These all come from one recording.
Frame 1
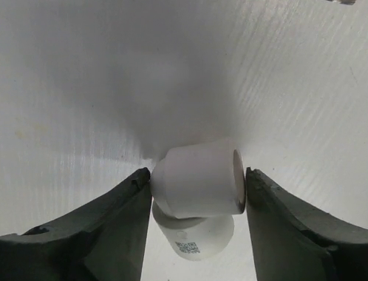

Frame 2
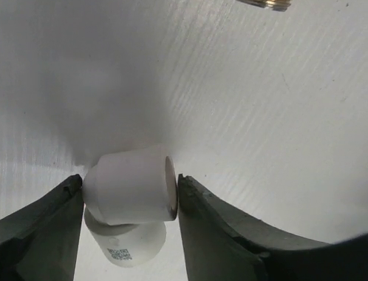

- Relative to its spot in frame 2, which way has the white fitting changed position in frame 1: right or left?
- Right
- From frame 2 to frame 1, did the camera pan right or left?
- Left
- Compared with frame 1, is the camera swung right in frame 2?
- Yes
